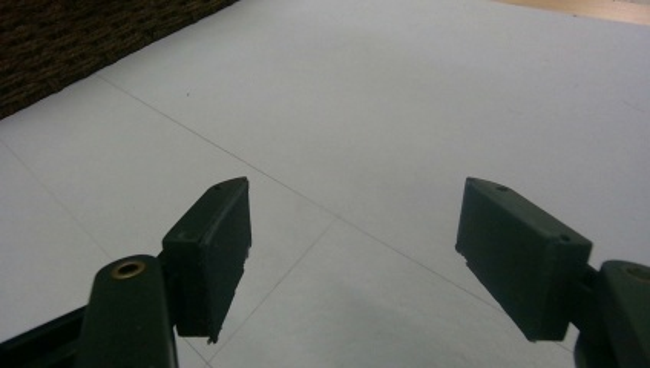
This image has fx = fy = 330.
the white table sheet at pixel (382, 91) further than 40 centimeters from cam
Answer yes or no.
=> no
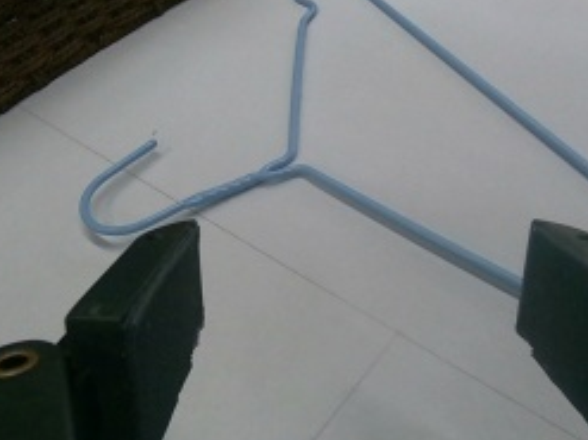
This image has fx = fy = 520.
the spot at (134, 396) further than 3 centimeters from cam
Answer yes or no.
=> yes
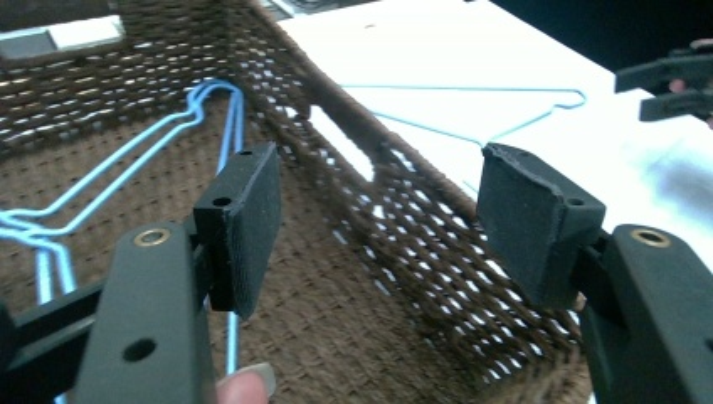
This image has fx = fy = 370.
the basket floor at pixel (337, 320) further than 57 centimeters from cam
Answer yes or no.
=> no
